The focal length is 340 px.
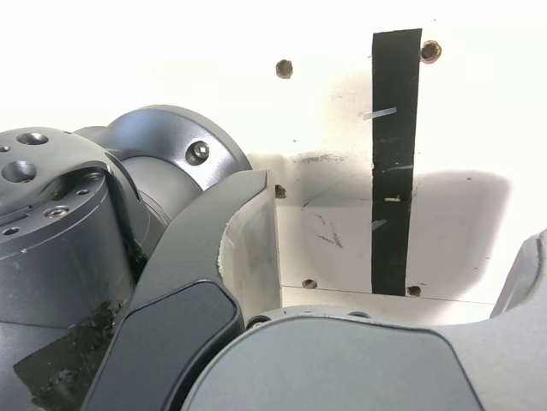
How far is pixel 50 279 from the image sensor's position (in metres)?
0.098

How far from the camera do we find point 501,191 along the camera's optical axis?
6.56 inches

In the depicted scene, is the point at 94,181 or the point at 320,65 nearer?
the point at 94,181

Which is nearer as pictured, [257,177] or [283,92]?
[257,177]

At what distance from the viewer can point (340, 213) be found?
195 millimetres

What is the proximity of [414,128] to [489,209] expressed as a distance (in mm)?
60

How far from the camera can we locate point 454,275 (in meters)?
0.197

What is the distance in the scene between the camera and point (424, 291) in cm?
20.7

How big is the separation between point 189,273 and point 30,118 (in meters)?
0.211

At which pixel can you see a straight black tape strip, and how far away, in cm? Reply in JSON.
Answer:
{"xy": [395, 162], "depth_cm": 17.3}

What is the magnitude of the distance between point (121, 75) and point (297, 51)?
0.101 m

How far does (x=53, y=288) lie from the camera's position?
9.9 cm

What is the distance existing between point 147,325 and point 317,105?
0.135m

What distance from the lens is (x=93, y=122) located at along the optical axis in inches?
8.14

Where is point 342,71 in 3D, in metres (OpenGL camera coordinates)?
(0.033, 0.063, -0.158)

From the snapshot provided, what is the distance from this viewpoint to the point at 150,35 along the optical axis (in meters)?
0.172

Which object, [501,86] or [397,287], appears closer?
[501,86]

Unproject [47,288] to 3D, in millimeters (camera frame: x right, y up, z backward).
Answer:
(-67, -25, -98)
